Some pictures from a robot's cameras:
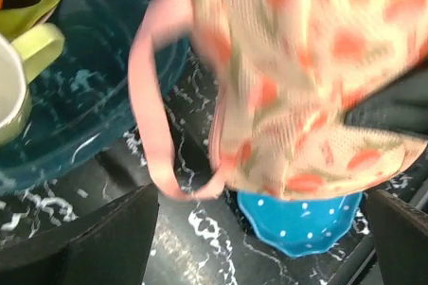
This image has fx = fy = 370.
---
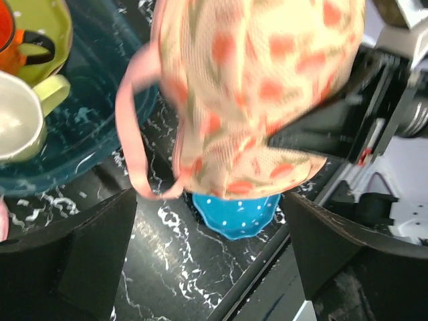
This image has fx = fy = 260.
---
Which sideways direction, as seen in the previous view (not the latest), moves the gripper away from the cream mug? Right.
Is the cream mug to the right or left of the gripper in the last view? Left.
